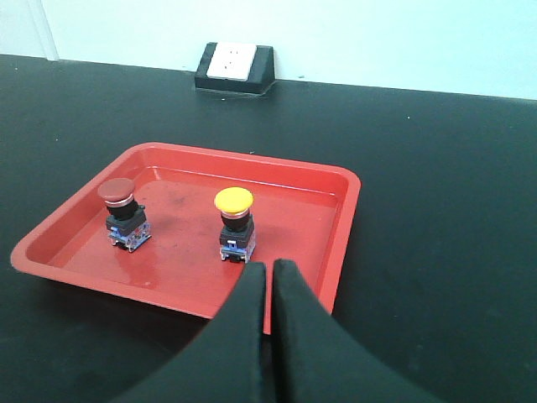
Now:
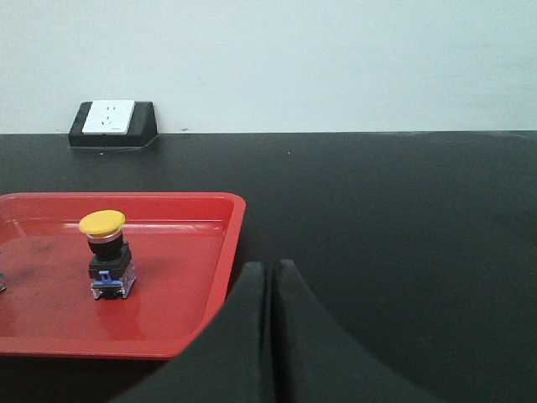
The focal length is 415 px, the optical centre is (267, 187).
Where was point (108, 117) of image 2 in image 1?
[231, 62]
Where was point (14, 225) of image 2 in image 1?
[153, 171]
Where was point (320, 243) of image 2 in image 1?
[433, 235]
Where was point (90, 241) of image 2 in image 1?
[223, 215]
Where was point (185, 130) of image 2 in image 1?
[301, 78]
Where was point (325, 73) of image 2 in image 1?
[464, 27]
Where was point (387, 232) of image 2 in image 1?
[507, 234]
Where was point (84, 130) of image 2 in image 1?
[208, 73]
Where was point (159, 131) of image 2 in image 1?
[276, 77]
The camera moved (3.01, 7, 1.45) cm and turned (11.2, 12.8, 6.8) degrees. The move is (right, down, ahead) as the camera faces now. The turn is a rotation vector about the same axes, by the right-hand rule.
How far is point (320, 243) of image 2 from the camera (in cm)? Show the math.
In image 1: (433, 235)
Lens distortion: small
Corrected for the turn = (433, 235) rotated by (-11.2, -12.8, -6.8) degrees = (346, 300)
Disparity in y = 300 − 243 = 57 px
Pixels from centre = 300 − 187 = 113 px
Depth = (focal length × move down − pixels from centre × move ahead) ÷ disparity = (415 × 7 − 113 × 1.45) ÷ 57 = (2905 − 163.85) ÷ 57 = 2741.15 ÷ 57 = 48.1 cm
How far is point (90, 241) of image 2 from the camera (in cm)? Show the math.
In image 1: (223, 215)
Lens distortion: small
Corrected for the turn = (223, 215) rotated by (-11.2, -12.8, -6.8) degrees = (131, 314)
Disparity in y = 314 − 241 = 73 px
Pixels from centre = 314 − 187 = 127 px
Depth = (focal length × move down − pixels from centre × move ahead) ÷ disparity = (415 × 7 − 127 × 1.45) ÷ 73 = (2905 − 184.15) ÷ 73 = 2720.85 ÷ 73 = 37.3 cm
